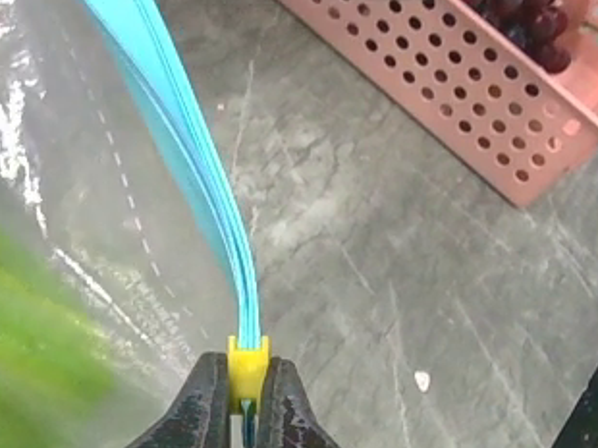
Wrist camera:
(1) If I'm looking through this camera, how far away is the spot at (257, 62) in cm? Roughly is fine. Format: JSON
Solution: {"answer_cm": 45}
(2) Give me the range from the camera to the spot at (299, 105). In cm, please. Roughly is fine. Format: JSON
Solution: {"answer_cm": 44}
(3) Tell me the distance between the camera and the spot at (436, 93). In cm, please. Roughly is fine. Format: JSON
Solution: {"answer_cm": 45}
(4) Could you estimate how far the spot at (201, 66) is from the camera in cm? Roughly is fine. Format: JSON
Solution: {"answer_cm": 43}
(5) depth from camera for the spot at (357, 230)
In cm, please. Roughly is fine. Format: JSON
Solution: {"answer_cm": 41}
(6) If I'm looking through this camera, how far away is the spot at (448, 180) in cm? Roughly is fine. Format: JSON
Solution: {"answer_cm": 46}
